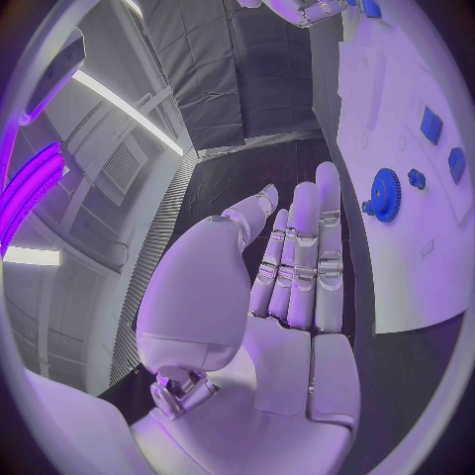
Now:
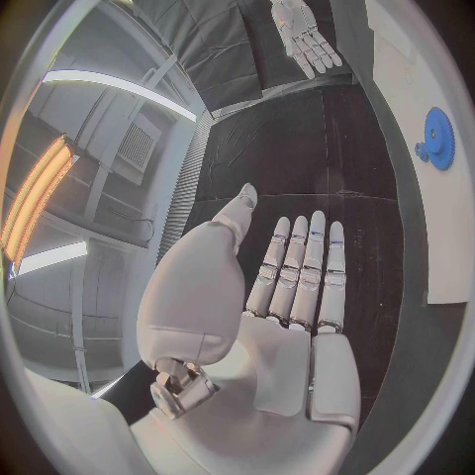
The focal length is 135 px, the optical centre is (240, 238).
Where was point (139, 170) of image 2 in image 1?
[120, 191]
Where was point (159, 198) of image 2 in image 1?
[137, 224]
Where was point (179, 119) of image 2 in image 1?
[167, 150]
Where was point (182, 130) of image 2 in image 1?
[168, 161]
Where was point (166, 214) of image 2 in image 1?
[143, 241]
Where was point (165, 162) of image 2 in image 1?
[147, 190]
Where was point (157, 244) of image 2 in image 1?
[130, 272]
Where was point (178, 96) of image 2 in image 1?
[168, 127]
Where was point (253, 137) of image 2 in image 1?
[233, 181]
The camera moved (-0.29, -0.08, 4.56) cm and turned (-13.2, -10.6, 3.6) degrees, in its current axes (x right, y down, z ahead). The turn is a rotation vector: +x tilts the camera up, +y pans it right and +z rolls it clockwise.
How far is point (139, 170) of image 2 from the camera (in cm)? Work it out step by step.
Same point in image 1: (120, 191)
Lens distortion: too large to triangulate
Depth ≈ 145.0 cm
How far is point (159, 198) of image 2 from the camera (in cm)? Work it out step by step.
Same point in image 1: (137, 224)
Lens distortion: too large to triangulate
Depth ≈ 148.7 cm
